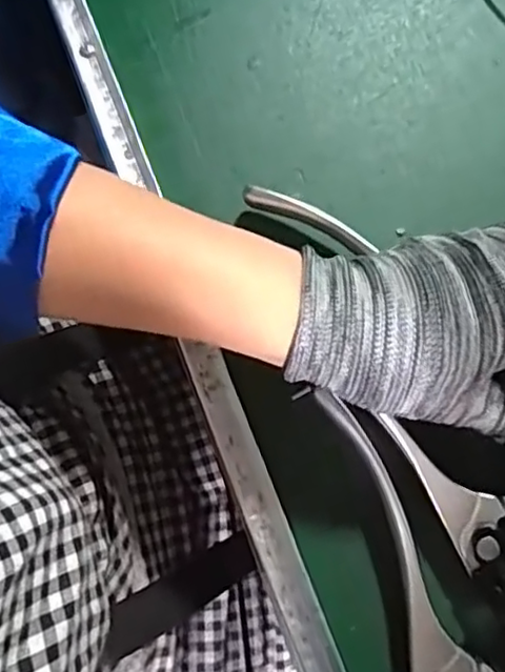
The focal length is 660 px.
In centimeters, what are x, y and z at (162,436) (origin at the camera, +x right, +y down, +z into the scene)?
(-5.6, 6.1, 43.6)

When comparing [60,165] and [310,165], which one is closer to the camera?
[60,165]

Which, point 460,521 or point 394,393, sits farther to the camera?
point 460,521

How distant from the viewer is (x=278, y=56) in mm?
346

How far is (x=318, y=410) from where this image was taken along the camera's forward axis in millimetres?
324

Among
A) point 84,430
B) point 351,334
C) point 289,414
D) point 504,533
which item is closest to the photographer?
point 351,334

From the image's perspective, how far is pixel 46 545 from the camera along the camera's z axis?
0.25 metres

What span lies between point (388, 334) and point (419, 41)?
0.19 metres

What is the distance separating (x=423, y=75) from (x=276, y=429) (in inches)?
8.05

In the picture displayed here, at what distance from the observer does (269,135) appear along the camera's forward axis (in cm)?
34.2

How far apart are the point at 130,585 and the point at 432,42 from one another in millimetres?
328

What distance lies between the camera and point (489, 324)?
24.5 cm

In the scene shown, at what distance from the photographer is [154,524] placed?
396 millimetres

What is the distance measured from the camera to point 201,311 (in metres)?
0.26

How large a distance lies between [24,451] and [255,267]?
11.6 centimetres

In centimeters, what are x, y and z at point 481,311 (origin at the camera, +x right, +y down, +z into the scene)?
(8.8, -1.0, 24.8)

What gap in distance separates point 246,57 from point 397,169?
104 mm

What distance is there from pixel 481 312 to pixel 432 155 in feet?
0.41

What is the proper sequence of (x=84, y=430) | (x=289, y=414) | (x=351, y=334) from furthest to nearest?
(x=84, y=430), (x=289, y=414), (x=351, y=334)

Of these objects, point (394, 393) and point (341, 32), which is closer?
point (394, 393)

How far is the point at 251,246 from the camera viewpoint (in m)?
0.27

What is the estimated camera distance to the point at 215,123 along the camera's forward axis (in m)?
0.35

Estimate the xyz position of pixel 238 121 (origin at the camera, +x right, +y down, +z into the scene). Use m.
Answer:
(-0.007, -0.117, 0.345)
